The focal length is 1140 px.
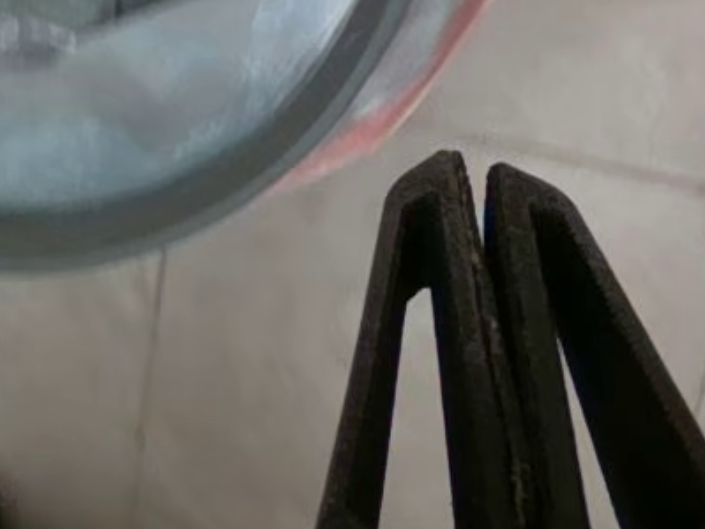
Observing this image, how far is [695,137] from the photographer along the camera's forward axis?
566 millimetres

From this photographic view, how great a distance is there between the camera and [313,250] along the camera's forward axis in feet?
2.021

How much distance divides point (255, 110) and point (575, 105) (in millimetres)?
291

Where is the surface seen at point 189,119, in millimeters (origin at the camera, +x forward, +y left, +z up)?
(323, 46, 41)

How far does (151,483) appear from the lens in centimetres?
68.3

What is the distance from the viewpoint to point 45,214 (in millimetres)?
331

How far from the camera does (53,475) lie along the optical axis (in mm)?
689

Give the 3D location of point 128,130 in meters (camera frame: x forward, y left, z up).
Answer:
(0.326, 0.065, 0.039)

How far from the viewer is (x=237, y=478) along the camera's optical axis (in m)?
0.675

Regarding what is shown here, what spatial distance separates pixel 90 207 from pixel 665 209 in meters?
0.348

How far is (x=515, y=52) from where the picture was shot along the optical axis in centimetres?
56.2

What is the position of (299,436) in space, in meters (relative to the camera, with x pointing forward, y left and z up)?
(0.659, 0.031, -0.099)

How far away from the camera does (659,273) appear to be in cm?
59.6

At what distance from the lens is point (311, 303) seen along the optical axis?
24.70 inches
